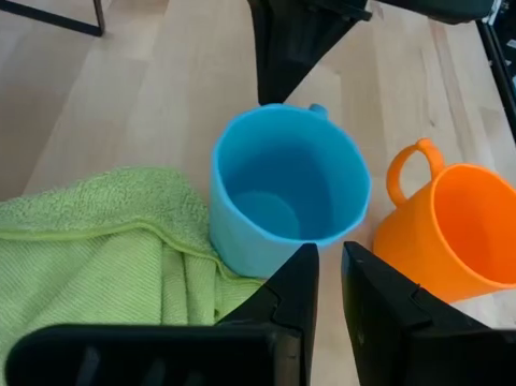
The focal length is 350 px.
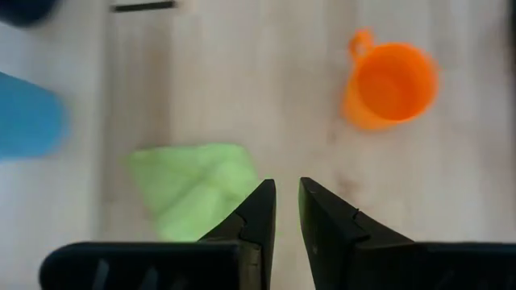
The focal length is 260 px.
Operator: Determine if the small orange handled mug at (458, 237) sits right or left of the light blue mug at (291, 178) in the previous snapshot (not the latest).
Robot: right
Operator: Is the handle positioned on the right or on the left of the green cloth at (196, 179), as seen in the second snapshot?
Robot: right
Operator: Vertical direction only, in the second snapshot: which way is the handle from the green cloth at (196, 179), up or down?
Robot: up
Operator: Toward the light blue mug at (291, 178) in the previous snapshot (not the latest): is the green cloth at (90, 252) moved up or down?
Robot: up
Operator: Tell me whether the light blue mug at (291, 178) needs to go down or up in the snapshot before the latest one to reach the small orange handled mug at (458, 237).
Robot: down
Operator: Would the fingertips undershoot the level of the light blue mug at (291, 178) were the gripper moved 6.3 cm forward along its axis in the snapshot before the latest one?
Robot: yes
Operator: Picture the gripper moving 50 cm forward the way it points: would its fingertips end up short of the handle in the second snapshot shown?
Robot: no
